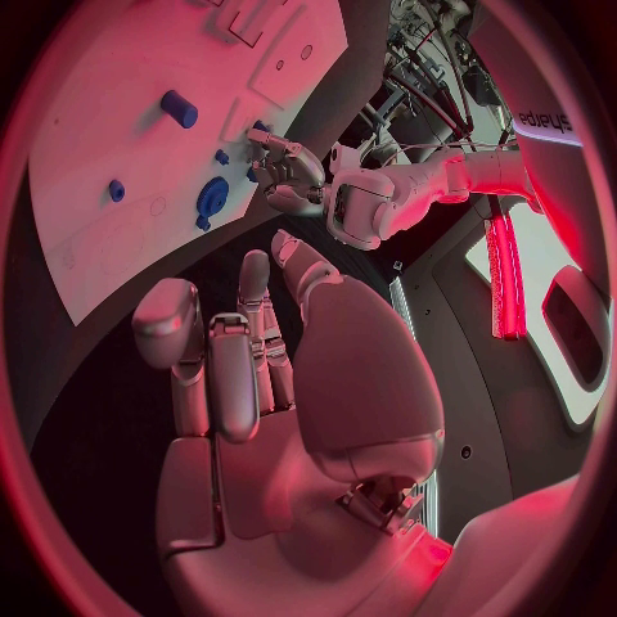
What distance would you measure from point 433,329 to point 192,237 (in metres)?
2.12

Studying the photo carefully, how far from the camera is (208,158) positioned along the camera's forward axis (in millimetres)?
180

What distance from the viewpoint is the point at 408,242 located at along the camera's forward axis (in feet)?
8.06

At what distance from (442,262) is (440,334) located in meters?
0.99

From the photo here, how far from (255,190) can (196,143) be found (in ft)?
0.75

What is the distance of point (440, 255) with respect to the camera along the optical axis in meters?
2.04

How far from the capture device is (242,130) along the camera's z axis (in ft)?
0.60

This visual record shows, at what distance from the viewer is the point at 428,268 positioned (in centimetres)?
213.6

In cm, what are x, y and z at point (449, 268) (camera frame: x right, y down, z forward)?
(192.0, -42.5, 178.0)

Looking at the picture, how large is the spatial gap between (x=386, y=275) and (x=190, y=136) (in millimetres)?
3067

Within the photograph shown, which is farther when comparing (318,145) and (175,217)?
(318,145)

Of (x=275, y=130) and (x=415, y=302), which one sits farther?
(x=415, y=302)

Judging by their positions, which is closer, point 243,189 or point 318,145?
point 243,189

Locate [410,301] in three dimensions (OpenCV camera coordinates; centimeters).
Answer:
(149.8, -7.7, 214.8)

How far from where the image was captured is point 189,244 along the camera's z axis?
0.28 m

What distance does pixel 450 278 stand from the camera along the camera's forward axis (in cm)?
168.6

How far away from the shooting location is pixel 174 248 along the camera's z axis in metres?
0.24

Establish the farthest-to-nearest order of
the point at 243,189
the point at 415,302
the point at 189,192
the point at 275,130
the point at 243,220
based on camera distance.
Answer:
the point at 415,302, the point at 243,220, the point at 243,189, the point at 275,130, the point at 189,192

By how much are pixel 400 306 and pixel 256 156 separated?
2513mm

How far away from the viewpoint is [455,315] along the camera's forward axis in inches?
55.35

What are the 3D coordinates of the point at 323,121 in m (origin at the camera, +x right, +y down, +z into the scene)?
(0.053, -0.398, 0.357)

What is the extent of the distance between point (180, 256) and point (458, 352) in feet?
6.42

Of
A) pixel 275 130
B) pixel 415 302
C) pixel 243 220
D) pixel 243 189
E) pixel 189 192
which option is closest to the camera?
pixel 189 192
